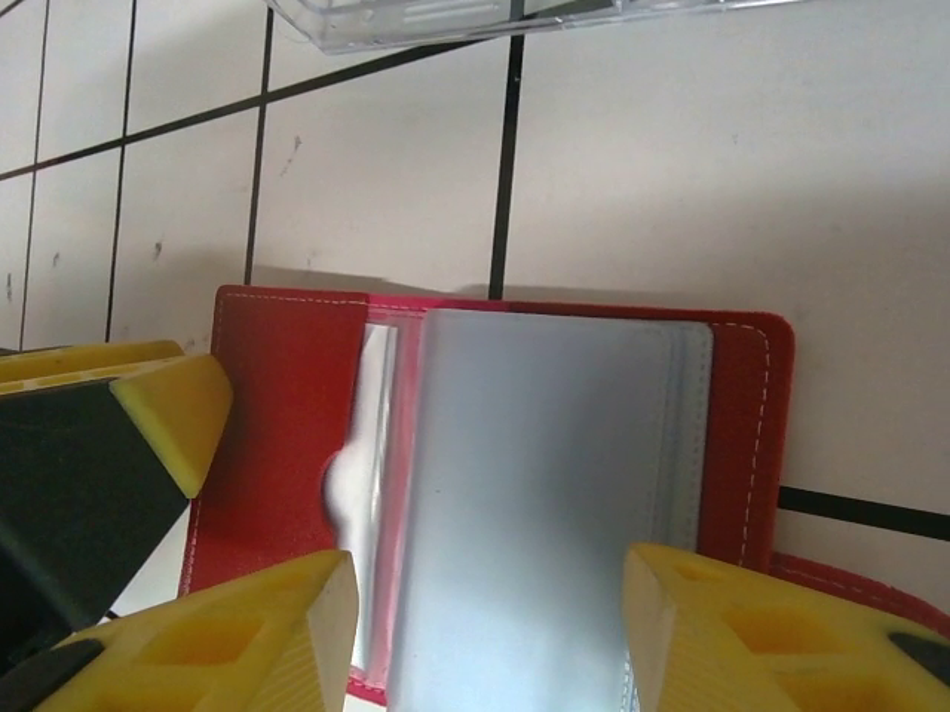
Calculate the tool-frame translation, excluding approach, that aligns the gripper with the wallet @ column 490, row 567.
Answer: 0.1 inches right; 0.9 inches down
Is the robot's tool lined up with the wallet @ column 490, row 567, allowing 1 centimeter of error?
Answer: No
